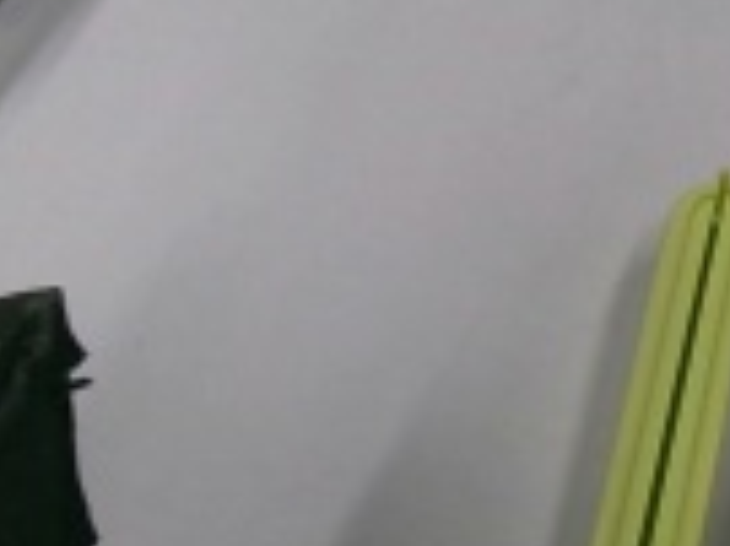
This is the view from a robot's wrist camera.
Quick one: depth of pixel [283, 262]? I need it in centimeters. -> 15 centimeters
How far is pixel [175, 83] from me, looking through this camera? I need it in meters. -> 0.16 meters
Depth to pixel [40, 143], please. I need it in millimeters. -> 162 millimeters
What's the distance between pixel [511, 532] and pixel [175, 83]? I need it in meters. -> 0.08 meters
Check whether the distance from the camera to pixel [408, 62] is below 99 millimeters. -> no
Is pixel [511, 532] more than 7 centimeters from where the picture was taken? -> yes
